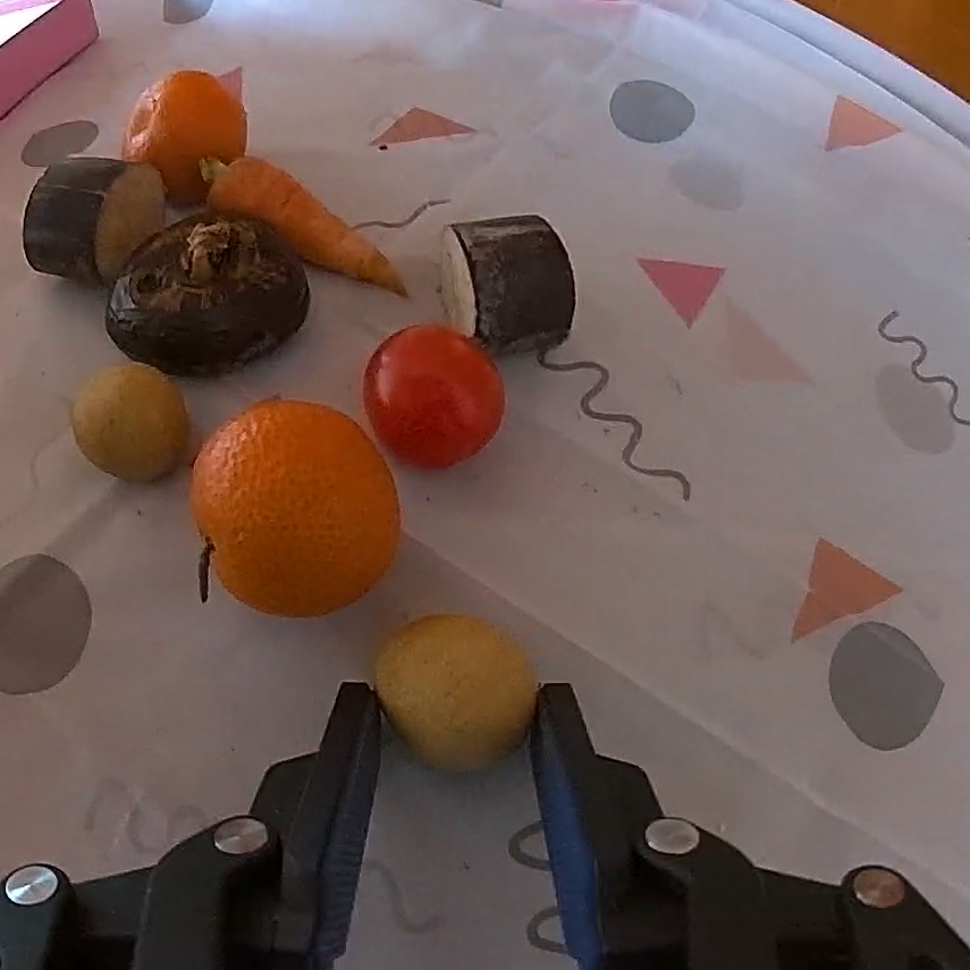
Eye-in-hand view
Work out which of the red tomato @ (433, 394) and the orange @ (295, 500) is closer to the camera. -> Of the red tomato @ (433, 394) and the orange @ (295, 500), the shallower in depth is the orange.
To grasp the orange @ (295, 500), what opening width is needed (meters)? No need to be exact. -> The estimated width of the orange @ (295, 500) is 0.03 m.
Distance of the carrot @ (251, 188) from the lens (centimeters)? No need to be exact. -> The distance from the camera to the carrot @ (251, 188) is 16 cm.
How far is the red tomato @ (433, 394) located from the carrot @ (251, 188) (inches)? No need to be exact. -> The distance from the red tomato @ (433, 394) to the carrot @ (251, 188) is 3 in.
